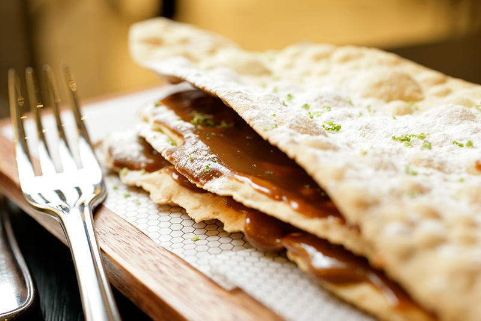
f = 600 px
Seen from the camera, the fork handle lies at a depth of 16.1 centimeters.
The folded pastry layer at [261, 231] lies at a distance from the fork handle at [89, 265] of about 4.8 centimeters.
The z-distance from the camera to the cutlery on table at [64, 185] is 19.7 centimeters.
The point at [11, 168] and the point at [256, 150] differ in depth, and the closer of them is the point at [256, 150].
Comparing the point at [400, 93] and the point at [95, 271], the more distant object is the point at [400, 93].
